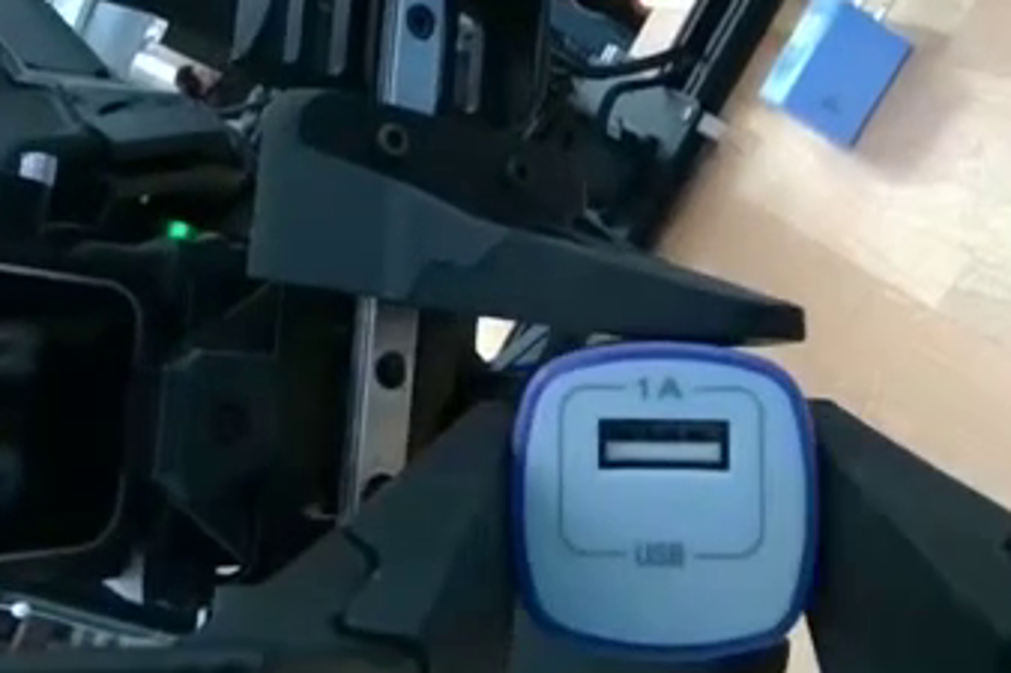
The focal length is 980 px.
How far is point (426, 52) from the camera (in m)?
0.171
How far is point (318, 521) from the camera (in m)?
0.160
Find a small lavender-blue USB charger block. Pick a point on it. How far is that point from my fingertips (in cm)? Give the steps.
Where the fingertips would meet: pixel (665, 450), depth: about 10.9 cm
Small lavender-blue USB charger block: pixel (844, 58), depth: about 43.7 cm
Forward = object depth - fingertip depth = 43.7 - 10.9 = 32.8 cm
Right of the fingertips: about 11.3 cm
Down from the fingertips: about -12.0 cm
Total distance = sqrt(forward^2 + right^2 + down^2) = sqrt(32.8^2 + 11.3^2 + (-12.0)^2) = 36.7 cm
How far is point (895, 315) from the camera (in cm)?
38.3
